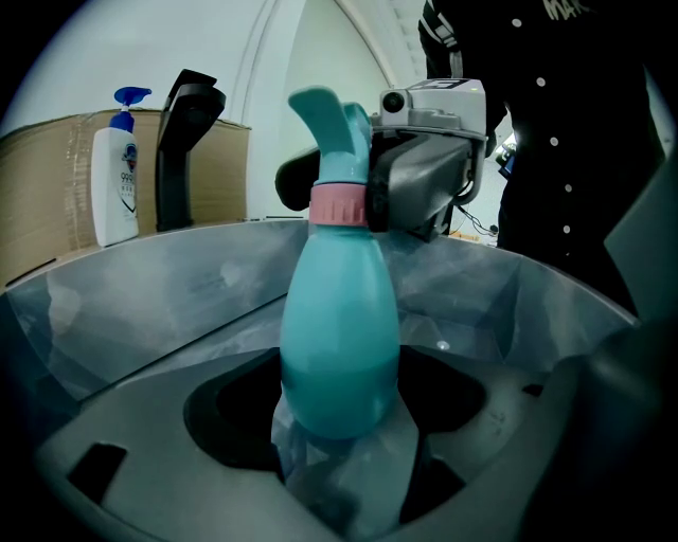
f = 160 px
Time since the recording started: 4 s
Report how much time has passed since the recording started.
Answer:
4 seconds
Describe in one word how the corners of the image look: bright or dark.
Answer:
Dark
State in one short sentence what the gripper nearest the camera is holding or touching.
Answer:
The gripper is holding the lower part of a teal spray bottle.
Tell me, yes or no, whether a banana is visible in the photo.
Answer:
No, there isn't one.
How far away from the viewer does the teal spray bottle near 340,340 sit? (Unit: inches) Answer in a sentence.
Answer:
The distance between the lens and the teal spray bottle near 340,340 is 2.3 inches.
